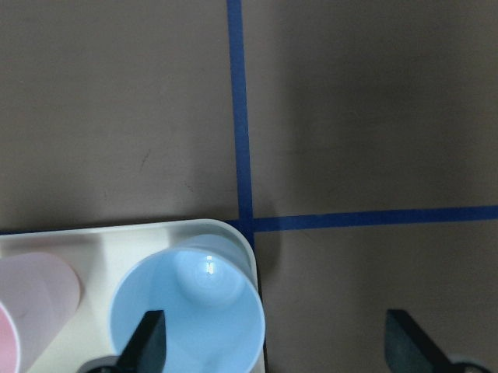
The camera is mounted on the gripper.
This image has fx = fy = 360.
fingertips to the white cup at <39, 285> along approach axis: 0.05m.
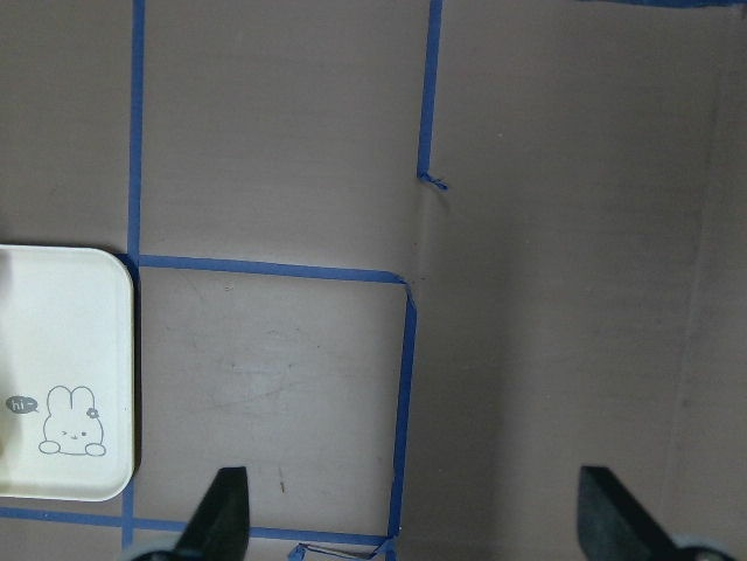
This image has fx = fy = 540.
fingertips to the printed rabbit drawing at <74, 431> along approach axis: 0.31m.
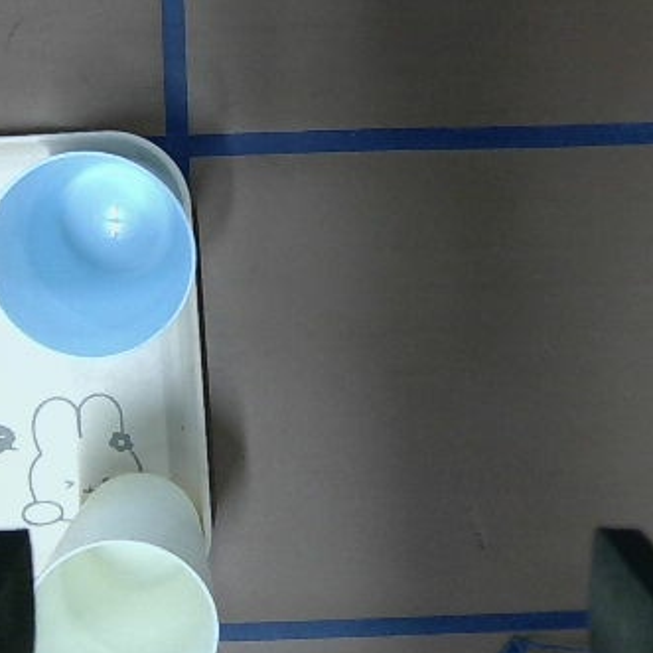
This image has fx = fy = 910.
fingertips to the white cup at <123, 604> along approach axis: 0.25m.
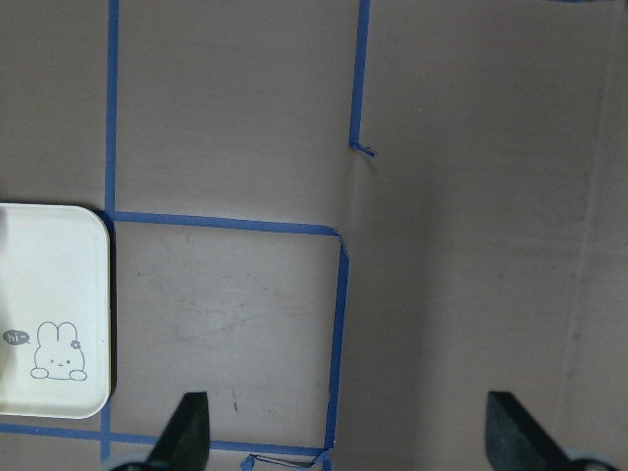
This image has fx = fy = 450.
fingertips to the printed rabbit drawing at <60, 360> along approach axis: 0.31m.
